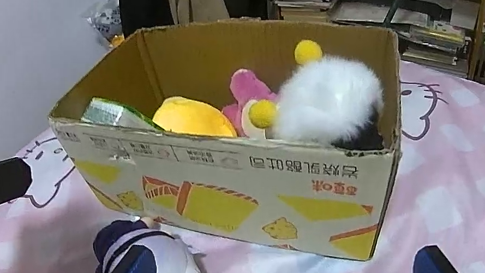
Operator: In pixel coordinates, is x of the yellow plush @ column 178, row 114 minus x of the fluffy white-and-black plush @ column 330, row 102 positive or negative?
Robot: negative
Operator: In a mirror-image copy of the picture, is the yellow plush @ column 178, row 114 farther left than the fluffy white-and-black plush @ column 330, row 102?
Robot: no
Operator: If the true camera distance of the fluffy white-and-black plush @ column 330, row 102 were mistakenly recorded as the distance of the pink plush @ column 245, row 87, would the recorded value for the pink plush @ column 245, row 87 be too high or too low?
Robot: too low
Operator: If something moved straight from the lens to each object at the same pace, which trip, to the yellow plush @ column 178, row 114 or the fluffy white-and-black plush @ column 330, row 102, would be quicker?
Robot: the fluffy white-and-black plush
